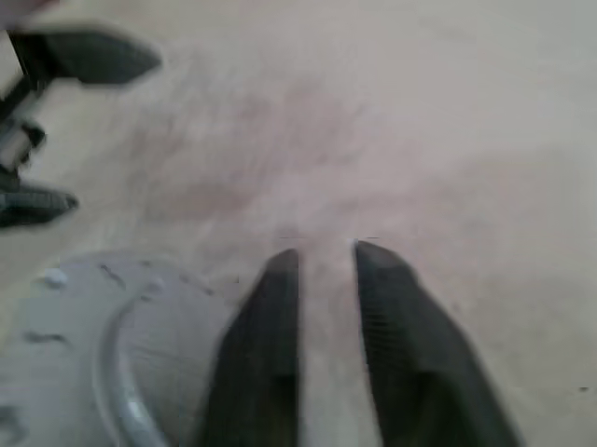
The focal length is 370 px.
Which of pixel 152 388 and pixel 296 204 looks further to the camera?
pixel 296 204

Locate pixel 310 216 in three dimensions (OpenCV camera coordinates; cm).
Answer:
(0.9, -0.4, 19.6)

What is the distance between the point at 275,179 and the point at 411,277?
146 millimetres

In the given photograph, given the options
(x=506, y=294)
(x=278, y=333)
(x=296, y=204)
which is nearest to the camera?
(x=278, y=333)

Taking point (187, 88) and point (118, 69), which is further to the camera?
point (187, 88)

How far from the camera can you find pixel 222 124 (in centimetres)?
24.8

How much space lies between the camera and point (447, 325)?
2.65 inches

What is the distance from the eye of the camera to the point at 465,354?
63mm

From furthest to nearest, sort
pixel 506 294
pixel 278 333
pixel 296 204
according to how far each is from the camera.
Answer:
pixel 296 204
pixel 506 294
pixel 278 333

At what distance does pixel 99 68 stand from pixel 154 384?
151 millimetres

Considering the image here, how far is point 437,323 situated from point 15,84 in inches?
7.75

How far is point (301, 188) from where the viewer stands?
206 millimetres

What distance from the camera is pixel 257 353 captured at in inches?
2.51

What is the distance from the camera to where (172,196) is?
24.3cm

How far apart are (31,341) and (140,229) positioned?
171 millimetres

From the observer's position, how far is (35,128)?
0.551 feet

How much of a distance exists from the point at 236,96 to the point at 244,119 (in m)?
0.022

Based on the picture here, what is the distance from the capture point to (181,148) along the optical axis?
0.253 m

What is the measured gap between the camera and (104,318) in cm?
8.2

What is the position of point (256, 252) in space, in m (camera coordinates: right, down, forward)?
(-0.020, 0.015, 0.198)

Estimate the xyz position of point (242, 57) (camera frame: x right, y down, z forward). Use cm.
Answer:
(-3.7, -12.0, 26.1)

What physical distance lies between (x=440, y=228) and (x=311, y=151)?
3.55 inches

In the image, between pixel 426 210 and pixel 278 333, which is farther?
pixel 426 210
